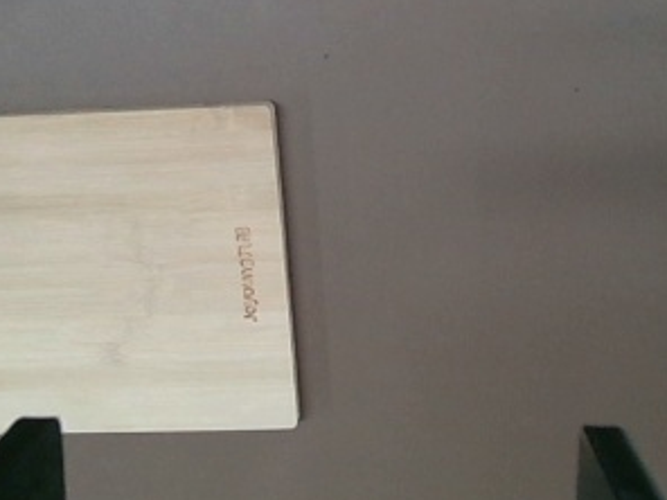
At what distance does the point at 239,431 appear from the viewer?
2.208 feet

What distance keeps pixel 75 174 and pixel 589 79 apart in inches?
13.89

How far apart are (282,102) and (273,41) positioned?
0.136 feet

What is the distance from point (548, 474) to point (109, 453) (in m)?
0.330

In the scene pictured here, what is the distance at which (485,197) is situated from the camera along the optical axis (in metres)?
0.597

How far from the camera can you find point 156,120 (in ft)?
1.917

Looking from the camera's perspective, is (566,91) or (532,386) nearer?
(566,91)

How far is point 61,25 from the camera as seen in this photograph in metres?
0.581

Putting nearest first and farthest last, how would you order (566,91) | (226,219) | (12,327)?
(566,91)
(226,219)
(12,327)

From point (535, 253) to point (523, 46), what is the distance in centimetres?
14.5

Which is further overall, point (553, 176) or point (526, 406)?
point (526, 406)

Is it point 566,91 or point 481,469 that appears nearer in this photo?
point 566,91

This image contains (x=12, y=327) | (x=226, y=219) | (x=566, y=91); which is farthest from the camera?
(x=12, y=327)

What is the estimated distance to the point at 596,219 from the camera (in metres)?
0.596

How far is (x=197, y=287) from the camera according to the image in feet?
2.048

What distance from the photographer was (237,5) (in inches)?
22.29

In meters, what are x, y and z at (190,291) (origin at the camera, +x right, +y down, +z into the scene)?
(-0.099, 0.028, 0.626)

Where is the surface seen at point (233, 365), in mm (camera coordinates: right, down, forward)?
(-71, 81, 644)

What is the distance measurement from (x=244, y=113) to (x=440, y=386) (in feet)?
0.800

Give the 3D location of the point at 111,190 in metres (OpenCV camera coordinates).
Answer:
(-0.151, -0.042, 0.604)

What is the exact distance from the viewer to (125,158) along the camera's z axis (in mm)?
596

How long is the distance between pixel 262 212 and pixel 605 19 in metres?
0.262

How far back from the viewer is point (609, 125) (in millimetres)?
573
